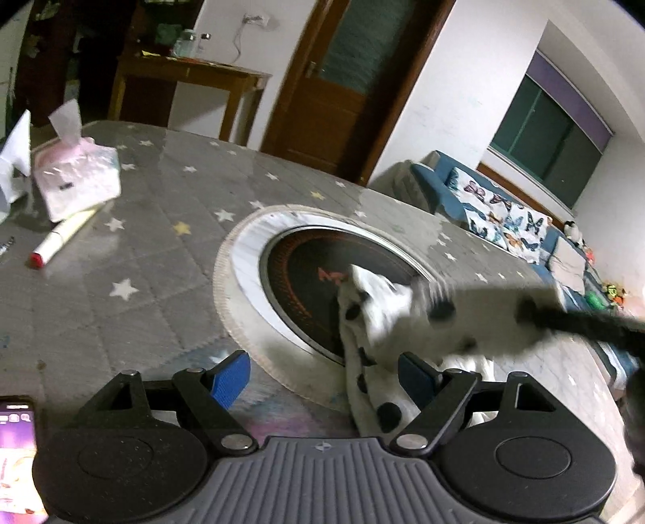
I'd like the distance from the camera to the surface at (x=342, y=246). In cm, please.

around 39 cm

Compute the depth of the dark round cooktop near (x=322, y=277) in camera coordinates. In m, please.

around 0.32 m

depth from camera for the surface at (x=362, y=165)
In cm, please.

around 233 cm

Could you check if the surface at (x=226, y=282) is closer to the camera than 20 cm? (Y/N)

N

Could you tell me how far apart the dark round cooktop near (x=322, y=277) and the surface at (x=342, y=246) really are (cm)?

around 8 cm

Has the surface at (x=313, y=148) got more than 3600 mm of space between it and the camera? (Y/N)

N

